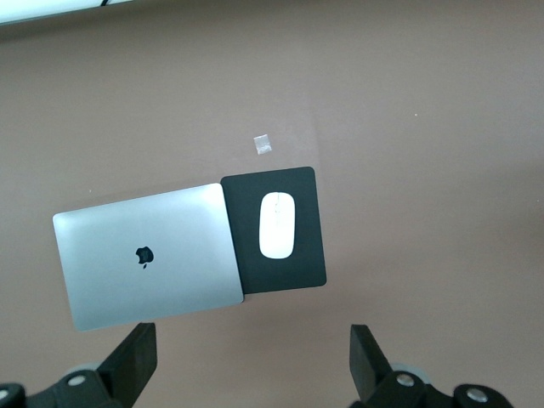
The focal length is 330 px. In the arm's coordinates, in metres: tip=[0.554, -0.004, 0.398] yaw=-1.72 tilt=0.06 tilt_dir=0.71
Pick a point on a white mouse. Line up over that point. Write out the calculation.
White mouse: pixel (276, 225)
Spot straight below the gripper: (279, 232)
Error right in the picture ≈ -0.004 m
Error up in the picture ≈ 0.011 m
Picture right, in the arm's axes = (cos(yaw), sin(yaw)) = (cos(-1.72), sin(-1.72)) = (-0.149, -0.989)
Picture up, in the arm's axes = (-sin(yaw), cos(yaw)) = (0.989, -0.149)
Move = error right × picture right + error up × picture up = -0.004 × (-0.149, -0.989) + 0.011 × (0.989, -0.149) = (0.011, 0.002) m
New position = tip + move = (0.554, -0.004) + (0.011, 0.002) = (0.565, -0.002) m
Distance to move = √(0.011² + 0.002²) = 0.011 m
Lined up to begin with (within 0.02 m)? 0.011 < 0.02, so yes
